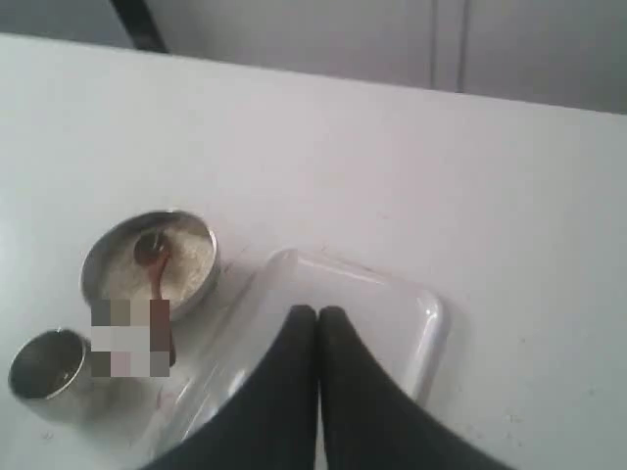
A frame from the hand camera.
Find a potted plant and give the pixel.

No potted plant in this image.

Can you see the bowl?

Yes.

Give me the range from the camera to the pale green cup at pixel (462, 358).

Can't see any pale green cup.

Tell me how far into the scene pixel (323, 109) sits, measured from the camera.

Around 0.693 m.

